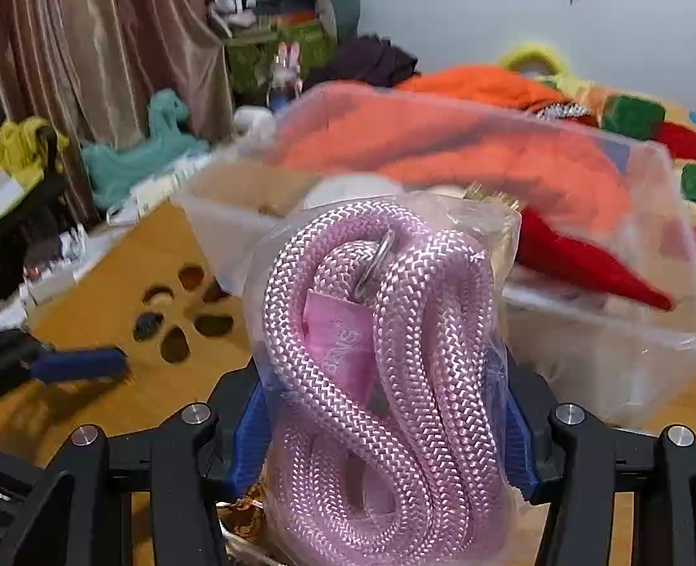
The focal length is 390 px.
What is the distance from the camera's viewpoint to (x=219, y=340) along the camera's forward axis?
21.7 cm

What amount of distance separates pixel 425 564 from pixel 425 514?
18mm

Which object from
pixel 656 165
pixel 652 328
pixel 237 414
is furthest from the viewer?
pixel 656 165

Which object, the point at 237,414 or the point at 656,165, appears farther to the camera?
the point at 656,165

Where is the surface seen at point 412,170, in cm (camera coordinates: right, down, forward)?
(4.8, -8.4, 28.5)

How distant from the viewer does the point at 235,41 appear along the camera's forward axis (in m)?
1.542

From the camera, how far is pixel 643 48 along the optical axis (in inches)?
41.29

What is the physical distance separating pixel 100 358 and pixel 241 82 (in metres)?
1.863

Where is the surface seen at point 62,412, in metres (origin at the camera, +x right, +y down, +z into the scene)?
(-0.173, 0.083, 0.184)

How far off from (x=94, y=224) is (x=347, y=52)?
135.3cm

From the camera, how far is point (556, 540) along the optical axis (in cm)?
4.4

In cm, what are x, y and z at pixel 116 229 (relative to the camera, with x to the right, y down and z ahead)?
(-54.2, -10.9, 80.1)

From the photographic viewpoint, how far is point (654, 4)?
89.3 cm

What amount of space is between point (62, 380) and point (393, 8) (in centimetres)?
191.8

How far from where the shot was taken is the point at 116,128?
154.0cm

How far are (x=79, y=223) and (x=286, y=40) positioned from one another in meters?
1.228

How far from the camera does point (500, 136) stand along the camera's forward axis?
0.768 feet

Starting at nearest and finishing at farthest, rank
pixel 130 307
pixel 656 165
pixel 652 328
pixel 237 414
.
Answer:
pixel 237 414
pixel 652 328
pixel 656 165
pixel 130 307

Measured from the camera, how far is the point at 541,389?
0.082m

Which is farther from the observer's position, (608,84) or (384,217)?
(608,84)

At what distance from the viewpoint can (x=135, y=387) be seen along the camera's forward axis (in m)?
0.198

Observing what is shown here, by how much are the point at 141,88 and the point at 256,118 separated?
99.0 centimetres
